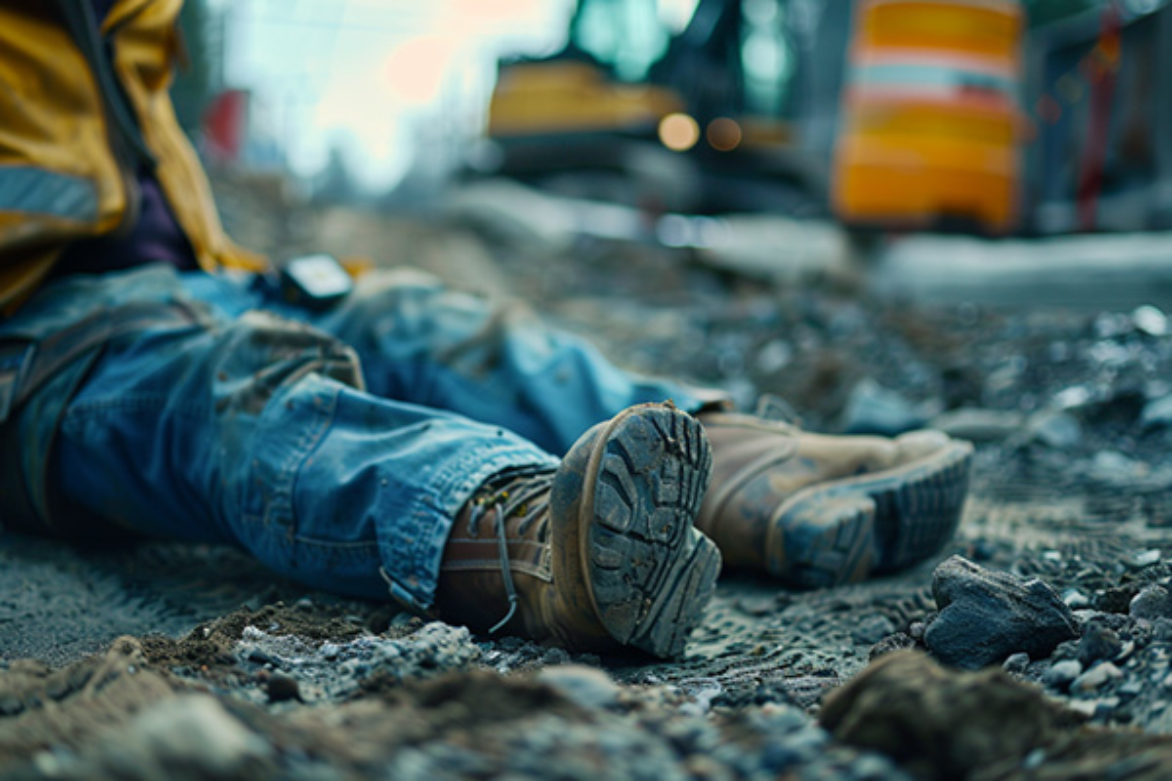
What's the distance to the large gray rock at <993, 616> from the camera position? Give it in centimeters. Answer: 147.7 centimeters
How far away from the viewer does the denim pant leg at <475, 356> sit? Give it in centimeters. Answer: 189.1 centimeters
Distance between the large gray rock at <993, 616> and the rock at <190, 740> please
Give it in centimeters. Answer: 73.8 centimeters
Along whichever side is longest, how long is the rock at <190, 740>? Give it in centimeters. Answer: 10.2 centimeters
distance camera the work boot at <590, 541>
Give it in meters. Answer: 1.432 meters
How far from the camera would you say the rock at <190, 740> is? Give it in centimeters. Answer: 105.4 centimeters
